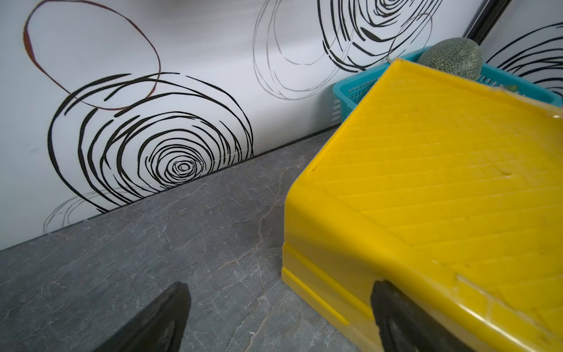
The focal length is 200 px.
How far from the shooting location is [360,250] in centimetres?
9.5

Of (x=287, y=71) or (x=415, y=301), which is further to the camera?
(x=287, y=71)

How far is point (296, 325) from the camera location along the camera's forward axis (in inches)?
10.20

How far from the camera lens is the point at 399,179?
0.117 metres

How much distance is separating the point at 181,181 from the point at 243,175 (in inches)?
5.23

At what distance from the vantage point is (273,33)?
30.8 centimetres

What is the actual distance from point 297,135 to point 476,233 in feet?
1.324

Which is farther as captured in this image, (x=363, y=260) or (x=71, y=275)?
(x=71, y=275)

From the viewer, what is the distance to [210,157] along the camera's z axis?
0.406 metres

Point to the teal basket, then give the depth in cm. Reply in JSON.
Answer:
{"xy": [347, 91], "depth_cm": 40.2}

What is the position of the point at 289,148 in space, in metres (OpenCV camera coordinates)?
(0.023, -0.060, 0.438)

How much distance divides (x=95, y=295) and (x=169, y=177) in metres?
0.198

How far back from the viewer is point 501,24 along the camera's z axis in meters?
0.472

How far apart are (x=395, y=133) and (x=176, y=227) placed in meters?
0.341

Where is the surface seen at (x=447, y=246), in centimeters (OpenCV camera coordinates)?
(8.1, 3.1, 9.4)

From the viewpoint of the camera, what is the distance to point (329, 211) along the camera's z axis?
0.103 meters

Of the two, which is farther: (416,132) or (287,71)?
(287,71)

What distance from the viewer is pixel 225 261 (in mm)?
304
